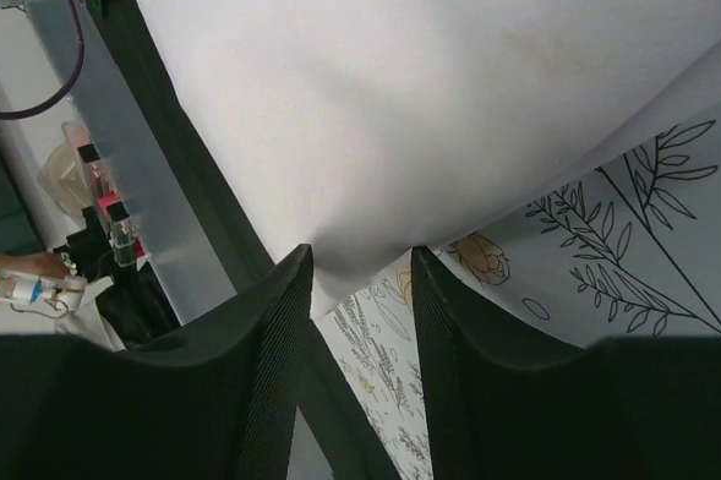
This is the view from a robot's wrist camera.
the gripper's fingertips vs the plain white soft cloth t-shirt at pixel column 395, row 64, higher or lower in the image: lower
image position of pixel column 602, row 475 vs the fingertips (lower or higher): lower
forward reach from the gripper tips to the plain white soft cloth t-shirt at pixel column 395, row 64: 0.5 in
